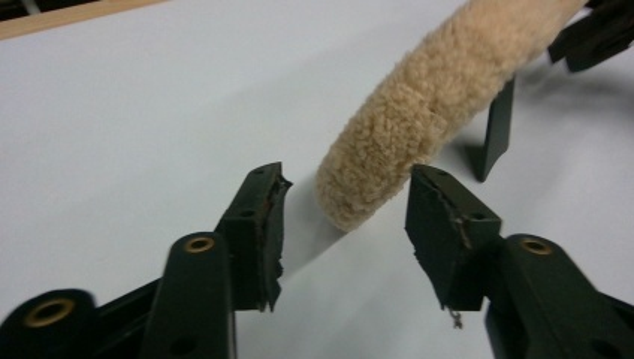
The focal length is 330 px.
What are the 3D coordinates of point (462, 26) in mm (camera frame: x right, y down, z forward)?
(54, -57, 120)

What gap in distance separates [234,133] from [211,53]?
0.11 meters

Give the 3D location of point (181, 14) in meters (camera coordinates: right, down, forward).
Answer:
(-0.145, -0.177, 0.344)

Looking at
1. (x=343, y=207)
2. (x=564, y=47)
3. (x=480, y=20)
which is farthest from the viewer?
(x=564, y=47)

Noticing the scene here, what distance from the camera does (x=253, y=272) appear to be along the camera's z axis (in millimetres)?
74

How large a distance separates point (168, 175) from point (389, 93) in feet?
0.49

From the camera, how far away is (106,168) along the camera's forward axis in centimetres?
20.5

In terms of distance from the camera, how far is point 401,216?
0.659 feet

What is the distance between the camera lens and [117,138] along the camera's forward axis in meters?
0.22

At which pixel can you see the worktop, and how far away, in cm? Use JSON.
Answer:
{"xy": [148, 112], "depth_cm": 24.1}

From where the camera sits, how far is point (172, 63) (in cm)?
28.4

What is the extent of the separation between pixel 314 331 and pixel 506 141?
0.643ft

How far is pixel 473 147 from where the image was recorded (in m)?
0.25

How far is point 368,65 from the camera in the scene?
311 millimetres

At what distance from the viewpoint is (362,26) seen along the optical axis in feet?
1.19

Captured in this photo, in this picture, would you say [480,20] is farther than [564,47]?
No

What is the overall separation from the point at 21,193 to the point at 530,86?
1.347 feet

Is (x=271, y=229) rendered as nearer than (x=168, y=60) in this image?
Yes
